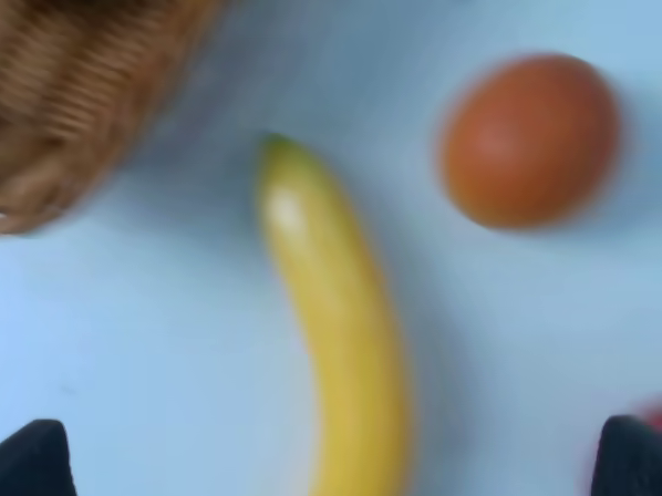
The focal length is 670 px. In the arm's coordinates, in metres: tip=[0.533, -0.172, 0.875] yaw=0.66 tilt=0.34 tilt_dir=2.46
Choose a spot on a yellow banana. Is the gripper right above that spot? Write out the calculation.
Yellow banana: pixel (335, 333)
Where the gripper would land: (345, 332)
Offset right in the image ≈ -0.003 m
Offset up in the image ≈ -0.001 m
Image right, in the arm's axes = (cos(yaw), sin(yaw)) = (cos(0.66), sin(0.66)) = (0.790, 0.613)
Image up, in the arm's axes = (-sin(yaw), cos(yaw)) = (-0.613, 0.790)
Move = offset right · image right + offset up · image up = -0.003 · (0.790, 0.613) + (-0.001) · (-0.613, 0.790) = (-0.002, -0.003) m
New position = tip + move = (0.533, -0.172) + (-0.002, -0.003) = (0.531, -0.175) m
Length of the move = √((-0.002)² + (-0.003)²) = 0.004 m
Lined up (within 0.02 m)? 0.004 < 0.02, so yes
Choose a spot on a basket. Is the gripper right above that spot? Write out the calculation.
Basket: pixel (54, 100)
Where the gripper would land: (345, 332)
Offset right in the image ≈ -0.117 m
Offset up in the image ≈ 0.089 m
Image right, in the arm's axes = (cos(yaw), sin(yaw)) = (cos(0.66), sin(0.66)) = (0.790, 0.613)
Image up, in the arm's axes = (-sin(yaw), cos(yaw)) = (-0.613, 0.790)
Move = offset right · image right + offset up · image up = -0.117 · (0.790, 0.613) + 0.089 · (-0.613, 0.790) = (-0.147, -0.001) m
New position = tip + move = (0.533, -0.172) + (-0.147, -0.001) = (0.386, -0.173) m
Length of the move = √((-0.147)² + (-0.001)²) = 0.147 m
Lined up (within 0.02 m)? 0.147 ≥ 0.02, so no
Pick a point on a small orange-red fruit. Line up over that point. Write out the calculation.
Small orange-red fruit: pixel (528, 137)
Where the gripper would land: (345, 332)
Offset right in the image ≈ 0.060 m
Offset up in the image ≈ 0.066 m
Image right, in the arm's axes = (cos(yaw), sin(yaw)) = (cos(0.66), sin(0.66)) = (0.790, 0.613)
Image up, in the arm's axes = (-sin(yaw), cos(yaw)) = (-0.613, 0.790)
Move = offset right · image right + offset up · image up = 0.060 · (0.790, 0.613) + 0.066 · (-0.613, 0.790) = (0.007, 0.089) m
New position = tip + move = (0.533, -0.172) + (0.007, 0.089) = (0.540, -0.083) m
Length of the move = √(0.007² + 0.089²) = 0.089 m
Already lined up (within 0.02 m)? 0.089 ≥ 0.02, so no
